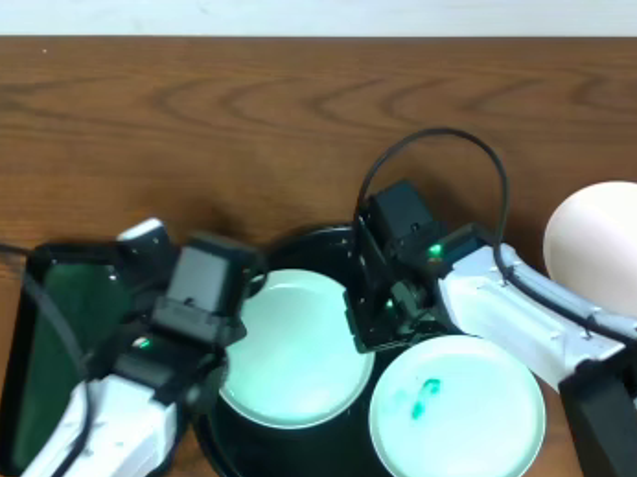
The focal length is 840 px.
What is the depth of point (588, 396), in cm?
49.3
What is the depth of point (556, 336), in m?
0.553
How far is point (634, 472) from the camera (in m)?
0.495
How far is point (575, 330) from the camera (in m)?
0.548
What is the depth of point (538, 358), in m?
0.579
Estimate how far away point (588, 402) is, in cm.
49.1
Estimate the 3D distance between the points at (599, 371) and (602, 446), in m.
0.045
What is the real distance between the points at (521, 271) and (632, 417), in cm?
16.7
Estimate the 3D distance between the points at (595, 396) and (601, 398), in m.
0.003
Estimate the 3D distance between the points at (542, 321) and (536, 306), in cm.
1.6
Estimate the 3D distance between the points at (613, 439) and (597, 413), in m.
0.019
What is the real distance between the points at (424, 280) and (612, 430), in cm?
23.8
